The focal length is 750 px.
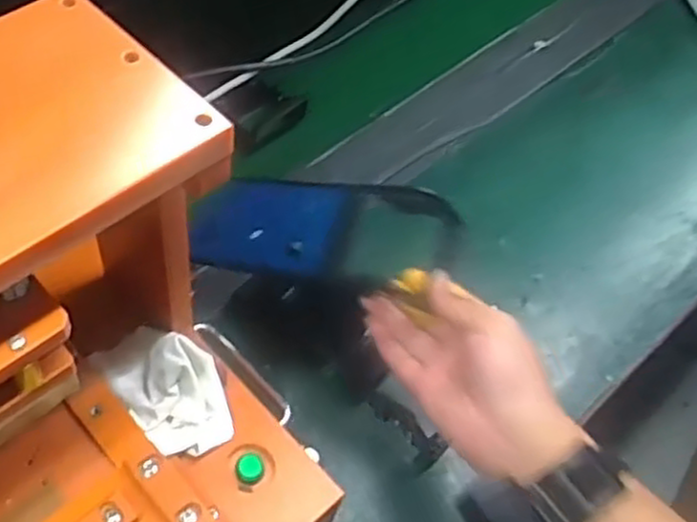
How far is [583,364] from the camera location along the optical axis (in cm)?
69.1

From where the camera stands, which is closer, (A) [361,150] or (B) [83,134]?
(B) [83,134]

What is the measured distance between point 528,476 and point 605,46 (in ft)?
2.243

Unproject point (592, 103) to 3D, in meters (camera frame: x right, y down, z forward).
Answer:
(0.276, -0.184, 0.916)

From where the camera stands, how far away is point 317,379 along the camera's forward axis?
0.625 meters

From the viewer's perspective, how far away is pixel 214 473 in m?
0.450

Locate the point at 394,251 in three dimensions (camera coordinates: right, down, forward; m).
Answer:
(0.031, -0.007, 0.553)

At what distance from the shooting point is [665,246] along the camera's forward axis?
805 millimetres

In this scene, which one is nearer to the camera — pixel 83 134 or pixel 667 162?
pixel 83 134

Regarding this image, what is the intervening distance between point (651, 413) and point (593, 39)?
946mm

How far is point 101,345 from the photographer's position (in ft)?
1.657

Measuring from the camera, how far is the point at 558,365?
0.676 meters

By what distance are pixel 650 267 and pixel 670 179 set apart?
12.8 cm

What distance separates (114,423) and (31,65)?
0.710 feet

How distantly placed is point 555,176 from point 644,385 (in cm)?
98.5

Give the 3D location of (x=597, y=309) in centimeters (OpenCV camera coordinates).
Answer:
(22.4, 4.4, 73.6)

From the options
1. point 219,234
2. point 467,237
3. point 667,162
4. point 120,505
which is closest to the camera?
point 120,505

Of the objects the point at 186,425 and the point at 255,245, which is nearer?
the point at 186,425

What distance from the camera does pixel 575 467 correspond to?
454mm

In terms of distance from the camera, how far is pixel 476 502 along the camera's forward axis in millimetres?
434

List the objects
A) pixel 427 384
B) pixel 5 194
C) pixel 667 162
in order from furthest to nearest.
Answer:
pixel 667 162 → pixel 427 384 → pixel 5 194

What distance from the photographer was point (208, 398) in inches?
17.94

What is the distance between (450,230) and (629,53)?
0.556m
